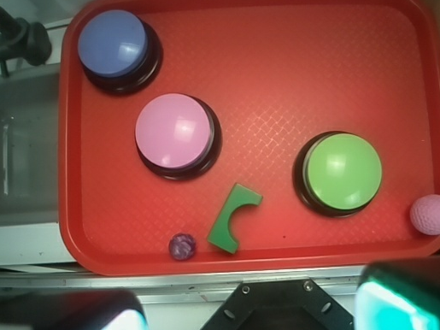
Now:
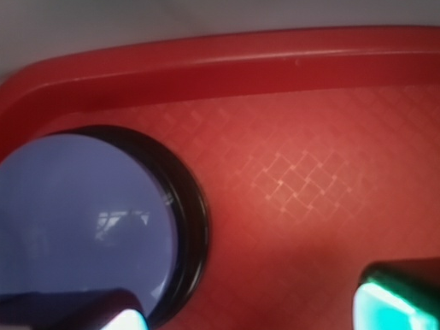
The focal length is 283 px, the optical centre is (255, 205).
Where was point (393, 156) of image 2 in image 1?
[241, 31]
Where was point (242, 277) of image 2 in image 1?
[175, 73]
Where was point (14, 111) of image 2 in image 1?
[94, 9]
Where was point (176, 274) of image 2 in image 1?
[147, 49]
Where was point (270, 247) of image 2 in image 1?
[187, 63]
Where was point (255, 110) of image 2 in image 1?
[186, 14]
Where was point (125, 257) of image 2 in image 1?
[131, 39]
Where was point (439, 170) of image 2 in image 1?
[261, 37]
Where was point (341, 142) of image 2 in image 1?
[219, 25]
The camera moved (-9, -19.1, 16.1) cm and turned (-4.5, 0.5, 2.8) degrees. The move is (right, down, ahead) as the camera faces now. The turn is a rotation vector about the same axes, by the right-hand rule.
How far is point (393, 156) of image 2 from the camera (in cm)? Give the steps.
Match in image 1: (241, 31)
Lens distortion: small
Corrected for the turn = (241, 31) rotated by (4.5, -0.5, -2.8) degrees = (228, 0)
Disparity in x = 228 - 393 = -165 px
Pixels from centre = 228 - 255 = -27 px
Depth = (focal length · move right - pixels from centre · move ahead) / disparity = (283 · (-9) - (-27) · 16.1) / (-165) = (-2547 - (-434.7)) / (-165) = -2112.3 / (-165) = 12.8 cm
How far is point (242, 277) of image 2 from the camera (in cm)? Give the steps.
Match in image 1: (175, 73)
Lens distortion: small
Corrected for the turn = (175, 73) rotated by (4.5, -0.5, -2.8) degrees = (162, 49)
Disparity in y = 49 - 277 = -228 px
Pixels from centre = 49 - 205 = -156 px
Depth = (focal length · move down - pixels from centre · move ahead) / disparity = (283 · (-19.1) - (-156) · 16.1) / (-228) = (-5405.3 - (-2511.6)) / (-228) = -2893.7 / (-228) = 12.7 cm
